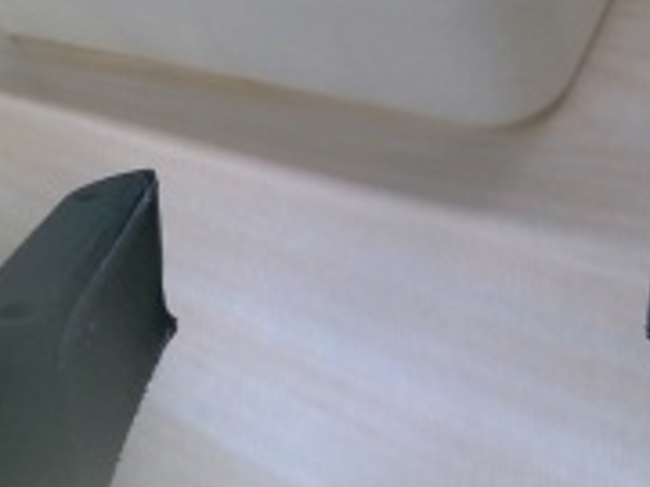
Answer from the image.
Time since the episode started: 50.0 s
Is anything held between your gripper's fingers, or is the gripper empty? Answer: empty
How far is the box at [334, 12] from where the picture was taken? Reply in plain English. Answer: The box at [334, 12] lies at roughly 21.7 cm from the camera.
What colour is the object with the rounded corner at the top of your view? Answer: off-white
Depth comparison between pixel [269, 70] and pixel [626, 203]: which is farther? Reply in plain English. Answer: Comparing pixel [626, 203] and pixel [269, 70], the more distant object is pixel [269, 70].
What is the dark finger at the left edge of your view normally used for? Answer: gripping objects
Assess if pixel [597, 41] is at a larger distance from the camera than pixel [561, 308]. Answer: Yes.
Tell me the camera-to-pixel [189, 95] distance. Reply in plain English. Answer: Pixel [189, 95] sits 29.8 cm from the camera.
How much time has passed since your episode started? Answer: 50.0 seconds have passed since the episode started.
